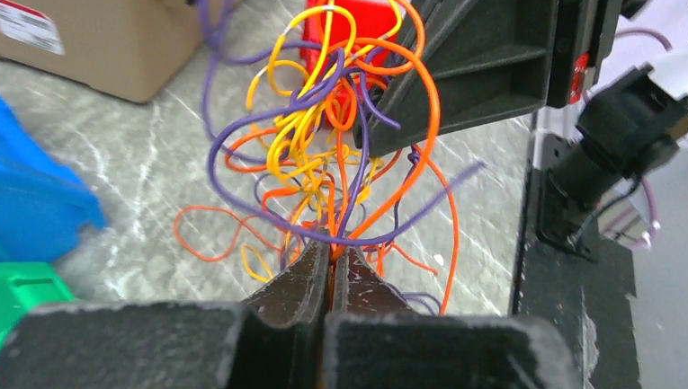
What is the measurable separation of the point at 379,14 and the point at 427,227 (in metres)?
0.290

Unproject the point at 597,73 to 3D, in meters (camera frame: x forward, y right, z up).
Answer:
(0.156, 0.105, 0.050)

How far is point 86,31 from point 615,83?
48.3 cm

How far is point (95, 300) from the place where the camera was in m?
0.273

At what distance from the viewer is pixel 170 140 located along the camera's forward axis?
0.377m

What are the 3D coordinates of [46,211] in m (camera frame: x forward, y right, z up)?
(0.241, -0.182, -0.010)

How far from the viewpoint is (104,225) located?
0.922 feet

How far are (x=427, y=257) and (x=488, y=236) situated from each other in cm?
8.0

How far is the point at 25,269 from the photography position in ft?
0.760

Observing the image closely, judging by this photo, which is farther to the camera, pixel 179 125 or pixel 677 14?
pixel 677 14

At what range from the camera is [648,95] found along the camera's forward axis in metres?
0.348

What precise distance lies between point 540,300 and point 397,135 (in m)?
0.288

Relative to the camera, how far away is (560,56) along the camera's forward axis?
0.494 feet

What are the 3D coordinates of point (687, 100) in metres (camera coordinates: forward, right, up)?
(0.328, 0.302, 0.083)

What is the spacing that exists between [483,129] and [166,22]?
0.387 meters

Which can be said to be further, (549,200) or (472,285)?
(549,200)

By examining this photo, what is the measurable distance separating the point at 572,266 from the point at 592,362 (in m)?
0.099

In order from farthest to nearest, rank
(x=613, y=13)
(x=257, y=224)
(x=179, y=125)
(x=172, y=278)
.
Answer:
(x=179, y=125)
(x=257, y=224)
(x=172, y=278)
(x=613, y=13)

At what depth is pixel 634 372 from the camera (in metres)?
0.329

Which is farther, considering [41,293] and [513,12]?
[41,293]

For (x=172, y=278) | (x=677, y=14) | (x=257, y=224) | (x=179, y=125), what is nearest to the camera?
(x=172, y=278)

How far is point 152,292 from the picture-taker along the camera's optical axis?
28.5cm

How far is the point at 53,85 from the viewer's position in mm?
384
